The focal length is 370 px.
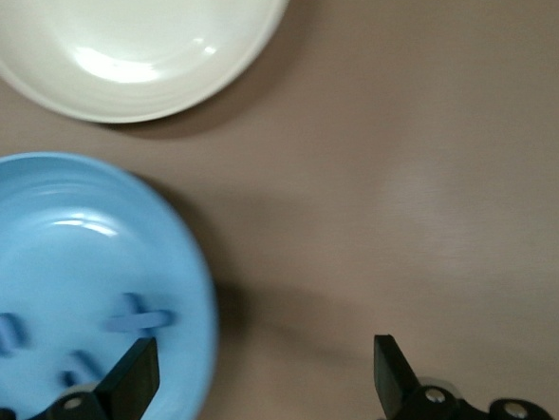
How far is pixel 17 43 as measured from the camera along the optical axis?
8.86 inches

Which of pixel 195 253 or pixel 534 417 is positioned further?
pixel 195 253

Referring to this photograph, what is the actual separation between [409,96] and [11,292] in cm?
27.7

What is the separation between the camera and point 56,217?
23.2 centimetres

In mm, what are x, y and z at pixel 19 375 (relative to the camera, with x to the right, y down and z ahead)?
(-161, 103, 232)

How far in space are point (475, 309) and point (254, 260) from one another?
0.137 metres

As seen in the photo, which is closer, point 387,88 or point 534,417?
point 534,417

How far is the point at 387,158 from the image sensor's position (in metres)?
0.223

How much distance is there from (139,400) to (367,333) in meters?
0.137

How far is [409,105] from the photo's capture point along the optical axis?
223mm

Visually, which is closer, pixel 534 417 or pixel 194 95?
pixel 534 417

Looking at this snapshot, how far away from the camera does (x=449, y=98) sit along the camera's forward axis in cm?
22.2

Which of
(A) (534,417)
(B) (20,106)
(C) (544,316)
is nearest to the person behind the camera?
(A) (534,417)

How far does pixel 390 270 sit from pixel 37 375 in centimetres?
22.8

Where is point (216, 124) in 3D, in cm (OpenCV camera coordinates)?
(-3.9, -5.3, 23.1)

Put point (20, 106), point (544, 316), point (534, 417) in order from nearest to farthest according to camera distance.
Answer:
1. point (534, 417)
2. point (544, 316)
3. point (20, 106)

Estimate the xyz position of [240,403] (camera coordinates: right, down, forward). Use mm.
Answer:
(-24, 118, 225)

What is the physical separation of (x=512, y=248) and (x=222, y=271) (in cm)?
17.7

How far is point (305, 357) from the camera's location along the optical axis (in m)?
0.223

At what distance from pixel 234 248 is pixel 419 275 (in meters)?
0.113

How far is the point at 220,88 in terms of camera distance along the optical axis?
0.233 metres

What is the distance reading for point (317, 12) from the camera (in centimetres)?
22.9

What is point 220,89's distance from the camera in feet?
0.764
